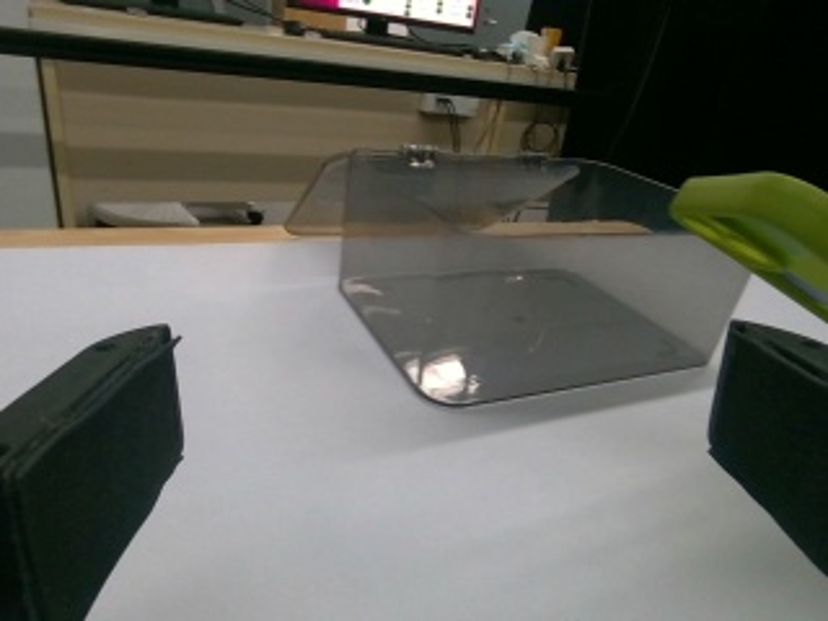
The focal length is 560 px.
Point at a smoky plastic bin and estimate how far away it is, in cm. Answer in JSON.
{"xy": [508, 309], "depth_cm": 27.9}
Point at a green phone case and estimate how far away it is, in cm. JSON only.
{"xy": [782, 226], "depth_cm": 15.8}
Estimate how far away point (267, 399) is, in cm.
28.5
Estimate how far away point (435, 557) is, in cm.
21.3
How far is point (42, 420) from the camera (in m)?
0.062
